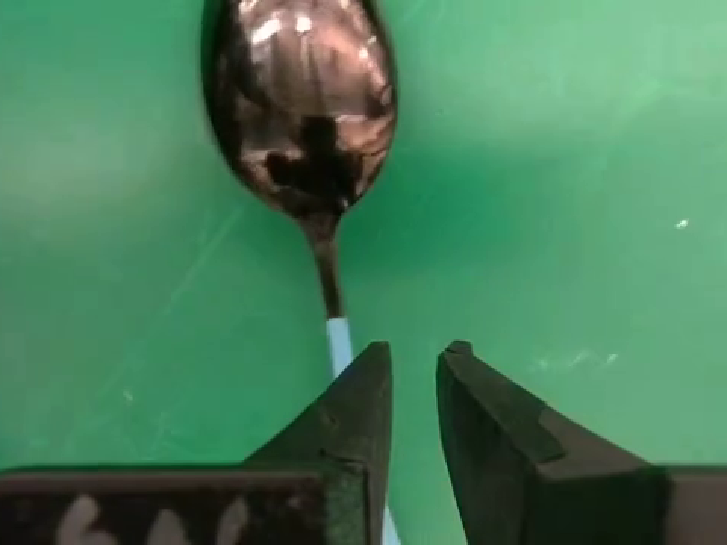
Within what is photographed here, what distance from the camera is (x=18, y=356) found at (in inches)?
5.48

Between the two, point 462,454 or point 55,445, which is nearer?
point 462,454

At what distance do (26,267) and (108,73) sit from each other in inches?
2.22

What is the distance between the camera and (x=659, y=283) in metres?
0.14

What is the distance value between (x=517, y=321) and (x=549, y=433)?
0.255 ft

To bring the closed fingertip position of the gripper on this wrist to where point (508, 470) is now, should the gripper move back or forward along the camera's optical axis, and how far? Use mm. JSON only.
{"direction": "back", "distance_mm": 45}

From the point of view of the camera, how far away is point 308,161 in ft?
0.34

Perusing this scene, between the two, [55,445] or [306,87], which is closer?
[306,87]

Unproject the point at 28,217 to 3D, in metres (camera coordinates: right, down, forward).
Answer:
(-0.084, -0.014, 0.123)

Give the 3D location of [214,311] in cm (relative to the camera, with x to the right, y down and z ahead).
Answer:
(-4.1, 1.1, 13.4)

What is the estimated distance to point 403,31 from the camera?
0.360 ft

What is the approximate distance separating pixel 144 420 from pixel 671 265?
6.26 inches

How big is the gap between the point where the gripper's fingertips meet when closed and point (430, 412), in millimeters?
48

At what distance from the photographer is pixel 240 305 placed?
0.439 ft

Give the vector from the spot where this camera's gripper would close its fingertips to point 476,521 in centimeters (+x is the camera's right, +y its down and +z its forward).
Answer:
(0.7, 2.0, -3.2)

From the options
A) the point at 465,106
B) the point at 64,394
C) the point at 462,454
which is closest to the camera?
the point at 462,454

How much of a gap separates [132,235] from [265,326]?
0.137ft

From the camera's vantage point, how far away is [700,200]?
4.97 inches

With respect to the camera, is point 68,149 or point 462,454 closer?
point 462,454

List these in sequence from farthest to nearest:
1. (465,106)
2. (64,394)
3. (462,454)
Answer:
1. (64,394)
2. (465,106)
3. (462,454)

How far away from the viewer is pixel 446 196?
4.89 inches

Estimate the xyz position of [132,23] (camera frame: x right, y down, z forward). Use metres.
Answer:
(-0.050, -0.054, 0.106)

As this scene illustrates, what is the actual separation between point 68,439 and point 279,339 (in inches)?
3.00

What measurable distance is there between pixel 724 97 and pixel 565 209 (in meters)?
0.04

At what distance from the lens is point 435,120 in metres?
0.12

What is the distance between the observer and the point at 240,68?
100mm

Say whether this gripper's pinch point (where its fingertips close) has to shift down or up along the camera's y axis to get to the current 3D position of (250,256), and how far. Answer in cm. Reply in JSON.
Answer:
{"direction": "up", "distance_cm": 2.4}
